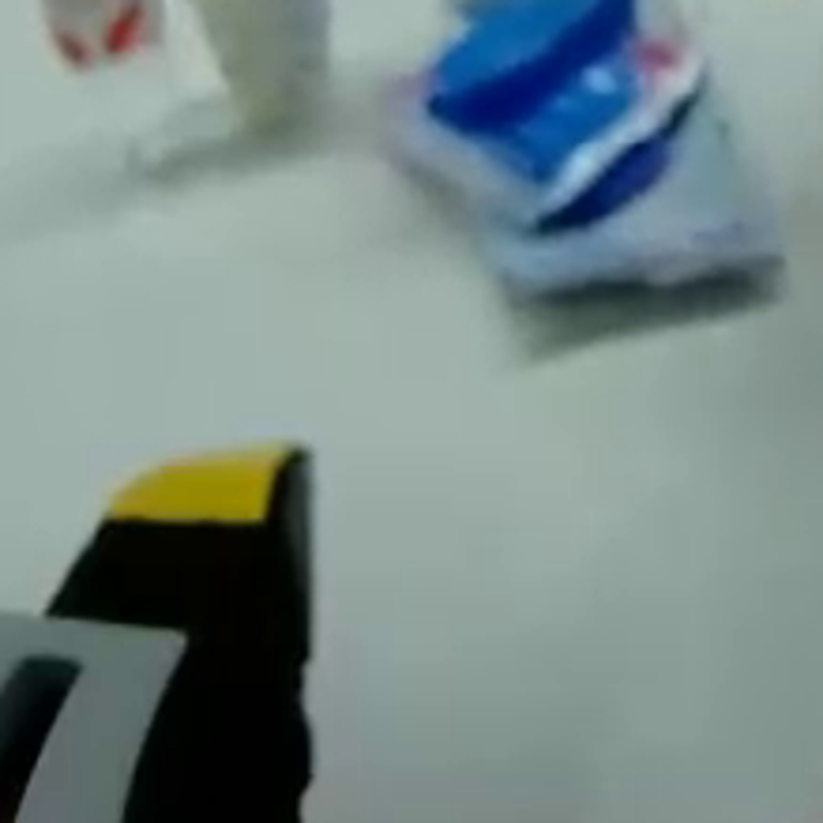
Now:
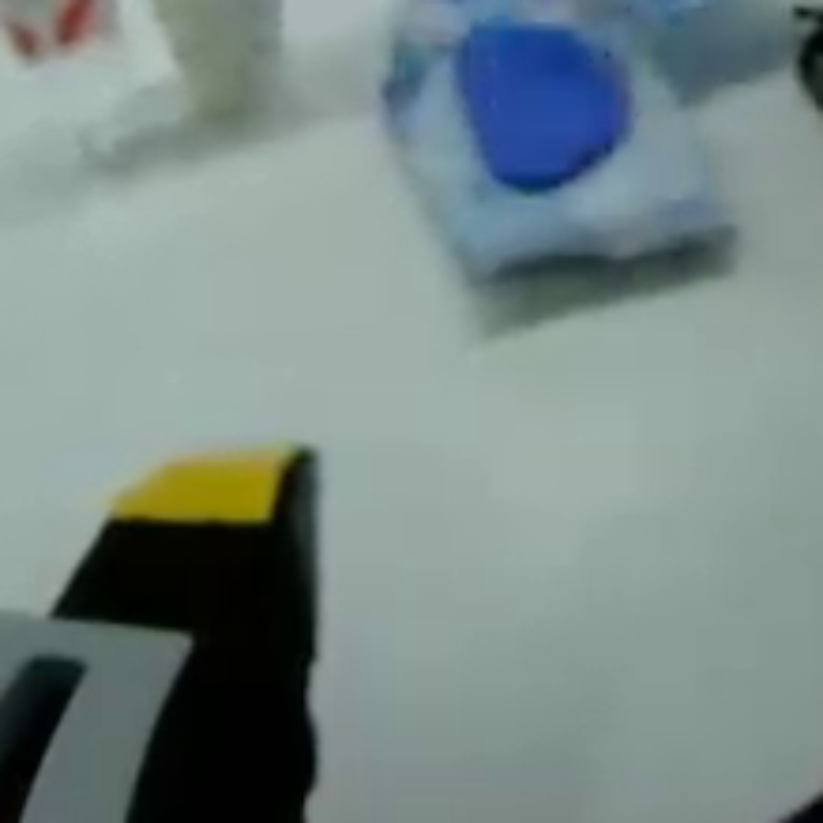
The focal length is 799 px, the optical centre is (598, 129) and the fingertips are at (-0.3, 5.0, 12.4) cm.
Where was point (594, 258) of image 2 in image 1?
[635, 285]
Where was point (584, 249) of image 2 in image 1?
[626, 276]
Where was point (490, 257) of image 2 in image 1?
[533, 280]
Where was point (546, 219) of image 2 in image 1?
[590, 245]
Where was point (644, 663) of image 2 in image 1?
[663, 683]
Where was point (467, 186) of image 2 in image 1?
[512, 208]
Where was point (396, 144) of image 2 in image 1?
[440, 164]
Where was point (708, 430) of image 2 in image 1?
[740, 457]
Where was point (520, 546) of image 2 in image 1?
[548, 564]
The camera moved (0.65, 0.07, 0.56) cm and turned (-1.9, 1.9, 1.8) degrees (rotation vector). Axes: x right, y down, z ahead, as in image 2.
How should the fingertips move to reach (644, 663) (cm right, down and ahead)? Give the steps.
Match in image 1: (663, 683)
Lens distortion: too large to triangulate
Depth by eye ≈ 18.9 cm
Right of the camera ≈ 1.3 cm
Down from the camera ≈ 15.1 cm
Offset = (right, down, depth) - fingertips = (1.3, 15.1, 18.9) - (-0.3, 5.0, 12.4) = (1.6, 10.1, 6.5) cm
Between the fingers? no
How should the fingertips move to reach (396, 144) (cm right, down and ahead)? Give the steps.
Match in image 1: (440, 164)
Lens distortion: too large to triangulate
Depth by eye ≈ 33.9 cm
Right of the camera ≈ -8.8 cm
Down from the camera ≈ 0.7 cm
Offset = (right, down, depth) - fingertips = (-8.8, 0.7, 33.9) - (-0.3, 5.0, 12.4) = (-8.5, -4.3, 21.5) cm
Between the fingers? no
